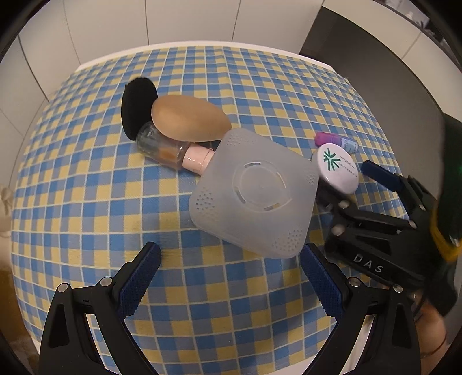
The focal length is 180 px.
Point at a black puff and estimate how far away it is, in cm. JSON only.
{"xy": [140, 93], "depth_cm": 10.7}
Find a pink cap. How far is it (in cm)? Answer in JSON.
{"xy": [198, 156], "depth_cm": 11.9}
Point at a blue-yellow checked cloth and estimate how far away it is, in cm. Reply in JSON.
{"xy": [219, 307], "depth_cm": 10.6}
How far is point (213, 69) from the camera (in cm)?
18.5
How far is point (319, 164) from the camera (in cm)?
14.0
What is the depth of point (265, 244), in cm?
10.8
